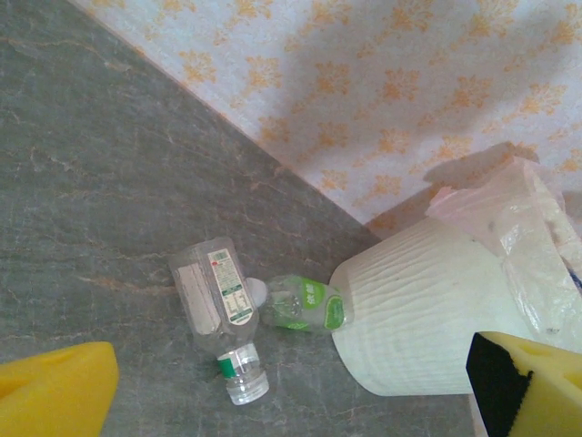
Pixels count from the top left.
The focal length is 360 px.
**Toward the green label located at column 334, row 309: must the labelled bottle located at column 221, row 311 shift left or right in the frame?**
right

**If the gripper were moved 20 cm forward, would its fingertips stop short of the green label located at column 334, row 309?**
yes

